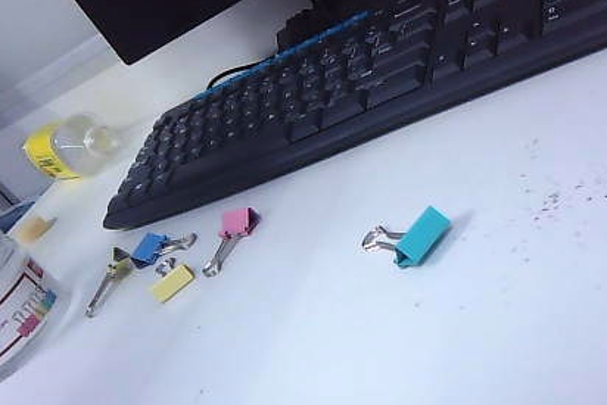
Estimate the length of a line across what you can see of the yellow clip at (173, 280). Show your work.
True size: about 2.6 cm
Edges: (154, 297), (188, 269)
Size in the image = sqrt((188 - 154)^2 + (297 - 269)^2) = 44 px
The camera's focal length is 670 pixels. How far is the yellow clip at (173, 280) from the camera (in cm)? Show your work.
Distance from the camera = focal length * true size / size in the image = 670 * 2.6 / 44 = 39.6 cm
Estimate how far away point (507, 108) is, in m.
0.346
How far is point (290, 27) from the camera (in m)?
0.571
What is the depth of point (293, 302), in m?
0.322
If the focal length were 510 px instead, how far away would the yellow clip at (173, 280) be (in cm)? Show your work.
Distance from the camera = focal length * true size / size in the image = 510 * 2.6 / 44 = 30.1 cm
